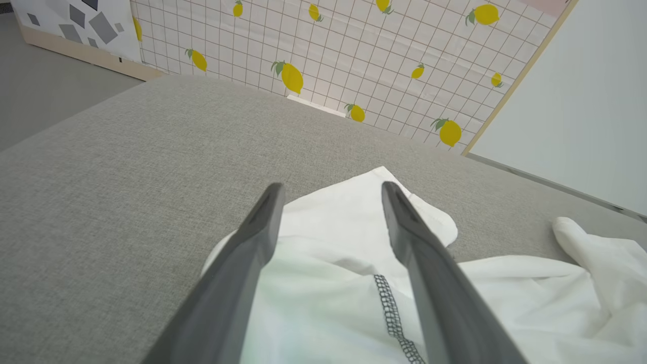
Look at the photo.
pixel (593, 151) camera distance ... 1.02 metres
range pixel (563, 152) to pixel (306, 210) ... 1.38 metres
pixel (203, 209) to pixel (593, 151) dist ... 1.53 metres
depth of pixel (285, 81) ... 0.87 metres
